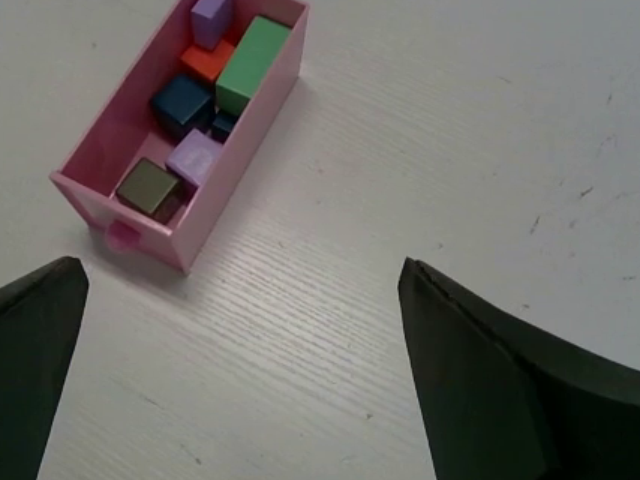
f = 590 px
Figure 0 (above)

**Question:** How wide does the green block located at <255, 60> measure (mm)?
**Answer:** 24

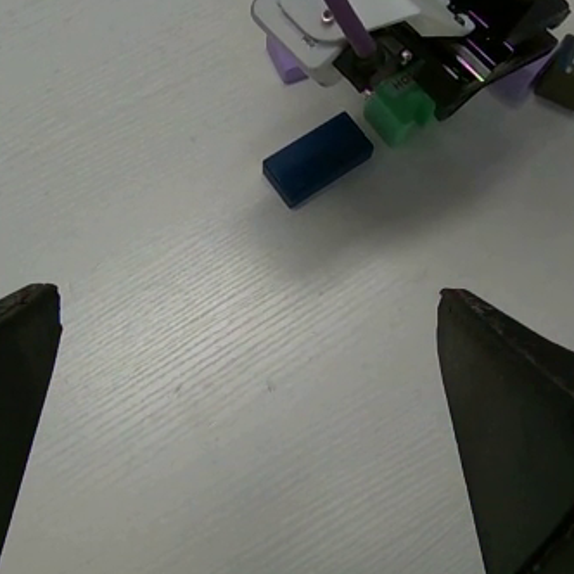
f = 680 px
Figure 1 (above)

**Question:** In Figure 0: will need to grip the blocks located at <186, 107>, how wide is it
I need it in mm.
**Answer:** 35

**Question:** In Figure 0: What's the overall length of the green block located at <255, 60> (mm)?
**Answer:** 65

